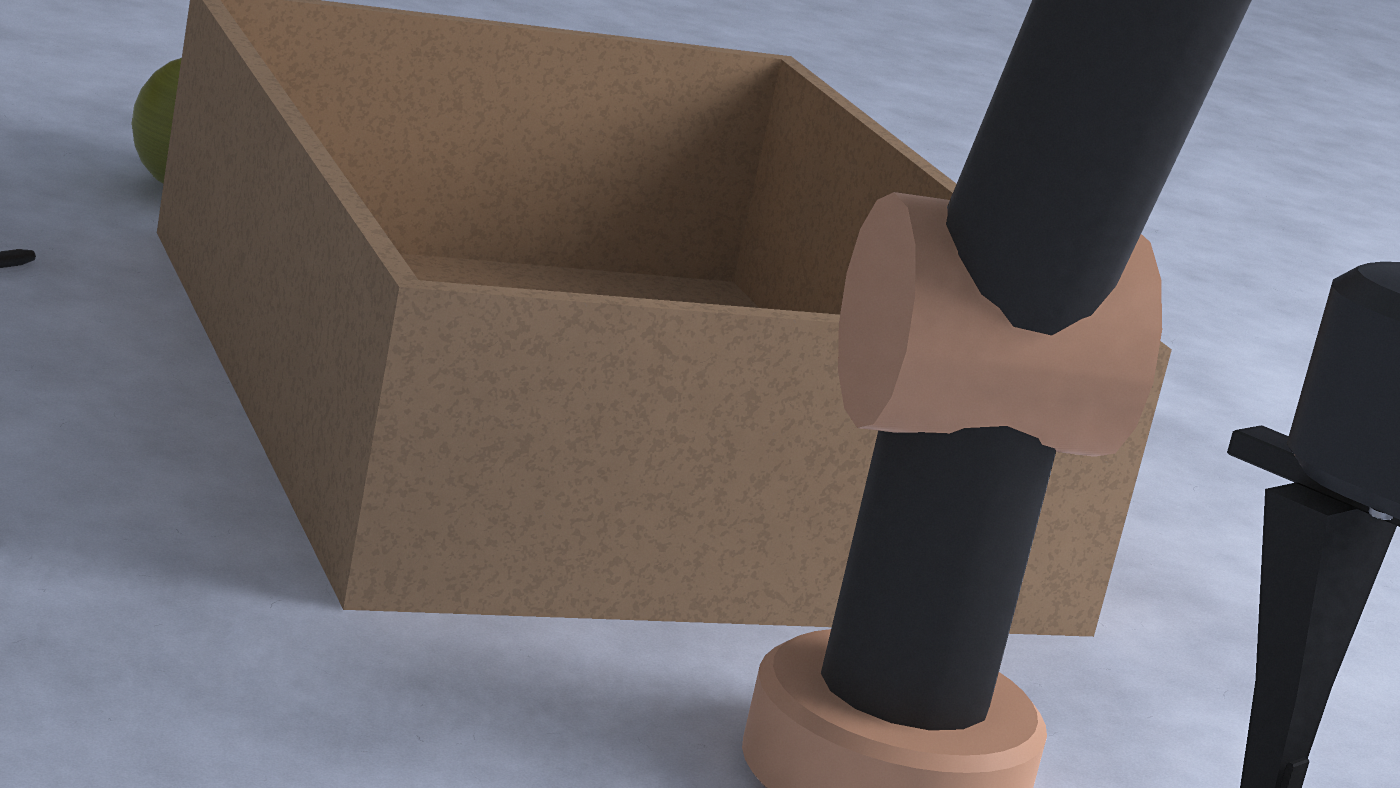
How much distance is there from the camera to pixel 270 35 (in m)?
1.308

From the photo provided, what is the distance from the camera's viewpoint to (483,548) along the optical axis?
99.8 cm

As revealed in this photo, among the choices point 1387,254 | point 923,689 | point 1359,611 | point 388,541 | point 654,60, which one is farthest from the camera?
point 1387,254

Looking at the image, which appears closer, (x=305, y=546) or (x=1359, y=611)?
(x=1359, y=611)

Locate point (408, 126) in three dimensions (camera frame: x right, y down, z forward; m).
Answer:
(-0.138, -0.127, 1.347)

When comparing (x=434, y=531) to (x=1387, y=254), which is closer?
(x=434, y=531)

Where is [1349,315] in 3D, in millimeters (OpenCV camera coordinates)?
(134, -16, 586)

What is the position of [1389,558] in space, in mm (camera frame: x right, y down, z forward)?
(305, 73, 1254)

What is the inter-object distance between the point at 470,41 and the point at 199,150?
0.152 metres

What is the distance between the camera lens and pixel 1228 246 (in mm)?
1720

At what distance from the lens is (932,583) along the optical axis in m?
0.892

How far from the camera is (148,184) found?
1.403 metres

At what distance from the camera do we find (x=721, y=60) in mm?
1387

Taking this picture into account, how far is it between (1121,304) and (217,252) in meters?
0.481

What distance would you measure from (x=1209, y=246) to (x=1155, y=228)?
36mm

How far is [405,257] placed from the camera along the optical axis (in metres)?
1.366

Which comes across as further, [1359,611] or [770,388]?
[770,388]

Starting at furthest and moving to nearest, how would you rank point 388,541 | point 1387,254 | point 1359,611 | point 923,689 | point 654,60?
1. point 1387,254
2. point 654,60
3. point 388,541
4. point 923,689
5. point 1359,611

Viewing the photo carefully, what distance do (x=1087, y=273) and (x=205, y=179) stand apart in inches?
20.52

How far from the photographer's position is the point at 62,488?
103.7 centimetres

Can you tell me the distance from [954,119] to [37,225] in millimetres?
760

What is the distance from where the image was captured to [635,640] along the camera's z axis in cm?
101.3

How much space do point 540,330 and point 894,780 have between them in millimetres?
201
